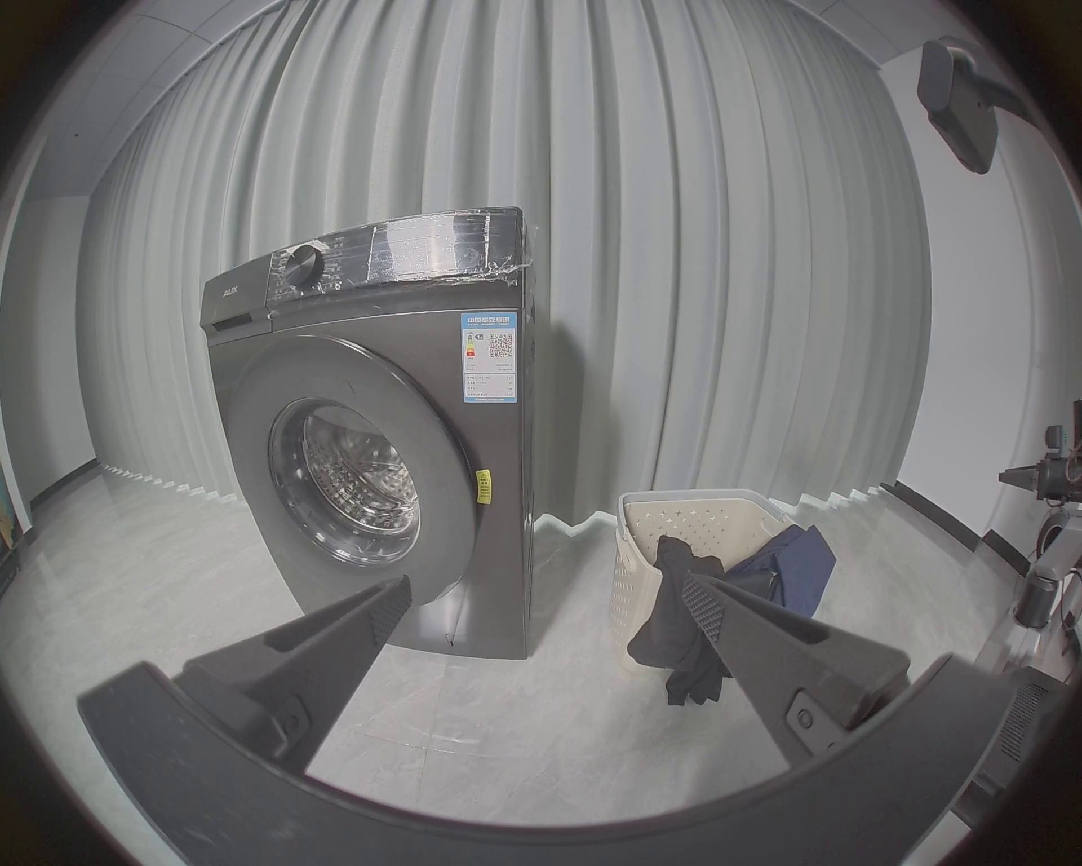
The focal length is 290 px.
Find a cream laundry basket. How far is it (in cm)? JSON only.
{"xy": [727, 524], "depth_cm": 65.0}
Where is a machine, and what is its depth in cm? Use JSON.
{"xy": [415, 425], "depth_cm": 33.7}
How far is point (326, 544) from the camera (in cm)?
44.6
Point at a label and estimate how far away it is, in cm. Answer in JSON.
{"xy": [490, 335], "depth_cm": 33.5}
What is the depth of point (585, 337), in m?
0.823
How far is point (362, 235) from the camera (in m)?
0.293
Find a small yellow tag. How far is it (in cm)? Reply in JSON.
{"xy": [482, 473], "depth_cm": 39.5}
